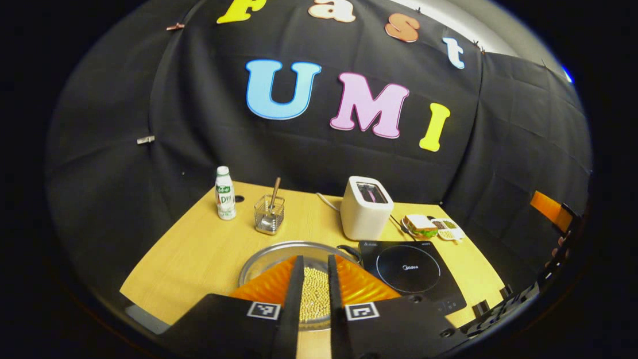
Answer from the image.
What's nearer the camera in this picture, point (336, 120) or point (255, 267)?
(A) point (255, 267)
(B) point (336, 120)
A

what is distance of point (433, 157) to the camera
(A) 35.4 inches
(B) 54.4 inches
A

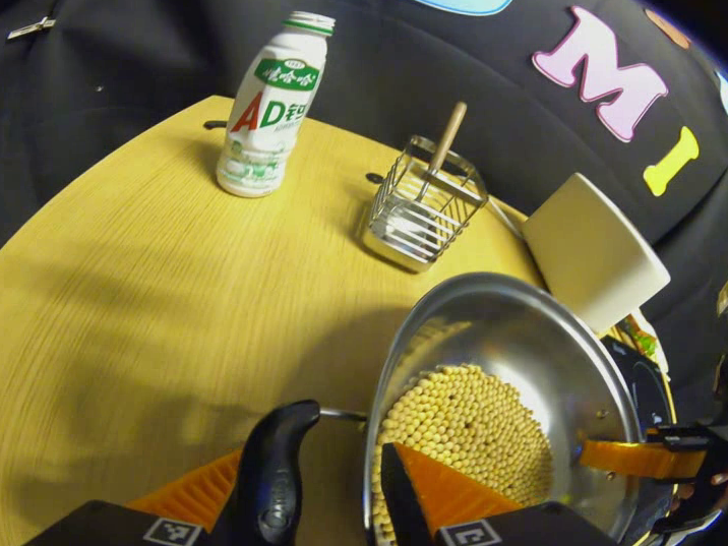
What's nearer the camera in this picture, point (264, 127) or point (56, 307)?
(A) point (56, 307)
(B) point (264, 127)
A

what is distance of point (349, 347) to the camera
(A) 13.9 inches
(B) 8.3 inches
(C) 5.0 inches
B

